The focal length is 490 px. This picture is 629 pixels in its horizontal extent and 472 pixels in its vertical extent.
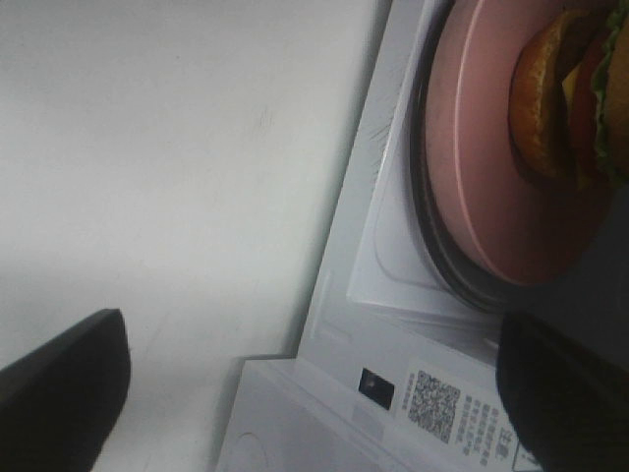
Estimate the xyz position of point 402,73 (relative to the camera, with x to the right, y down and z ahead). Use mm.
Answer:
(47, -78, 266)

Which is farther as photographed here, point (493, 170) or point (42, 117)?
point (493, 170)

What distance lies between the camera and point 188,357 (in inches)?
10.48

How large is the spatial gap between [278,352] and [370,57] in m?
0.193

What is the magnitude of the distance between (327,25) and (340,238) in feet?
0.416

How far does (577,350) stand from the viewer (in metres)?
0.100

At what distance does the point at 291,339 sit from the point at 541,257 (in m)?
0.171

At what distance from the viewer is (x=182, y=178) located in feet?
0.821

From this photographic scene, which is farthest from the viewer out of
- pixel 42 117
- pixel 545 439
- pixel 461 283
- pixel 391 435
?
pixel 461 283

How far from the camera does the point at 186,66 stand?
0.800 ft

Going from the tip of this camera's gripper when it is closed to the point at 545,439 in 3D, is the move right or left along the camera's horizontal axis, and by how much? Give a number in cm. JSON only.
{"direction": "right", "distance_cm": 4.7}

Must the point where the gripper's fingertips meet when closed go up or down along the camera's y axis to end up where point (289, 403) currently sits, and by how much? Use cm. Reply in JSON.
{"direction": "down", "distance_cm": 5.9}

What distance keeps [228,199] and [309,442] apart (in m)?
0.128

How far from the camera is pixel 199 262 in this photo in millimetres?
262

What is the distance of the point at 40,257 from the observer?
21.7 cm

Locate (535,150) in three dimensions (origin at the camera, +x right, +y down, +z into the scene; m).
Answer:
(0.138, -0.042, 0.310)

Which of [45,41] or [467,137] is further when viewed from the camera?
[467,137]

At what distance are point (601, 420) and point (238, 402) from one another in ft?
0.727

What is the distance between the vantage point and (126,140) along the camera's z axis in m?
0.232

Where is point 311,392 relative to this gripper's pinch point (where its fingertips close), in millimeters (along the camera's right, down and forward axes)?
(-2, 51, 111)

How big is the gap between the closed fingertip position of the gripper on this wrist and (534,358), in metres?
0.049

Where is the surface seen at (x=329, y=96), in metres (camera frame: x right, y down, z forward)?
(0.009, -0.073, 0.298)

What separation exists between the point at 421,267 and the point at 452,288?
0.032 m

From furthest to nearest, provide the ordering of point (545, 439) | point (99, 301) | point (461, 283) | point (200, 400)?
point (461, 283), point (200, 400), point (99, 301), point (545, 439)

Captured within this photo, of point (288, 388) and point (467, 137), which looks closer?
point (288, 388)

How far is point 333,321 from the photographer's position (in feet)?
0.785

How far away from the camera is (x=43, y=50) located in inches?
8.18
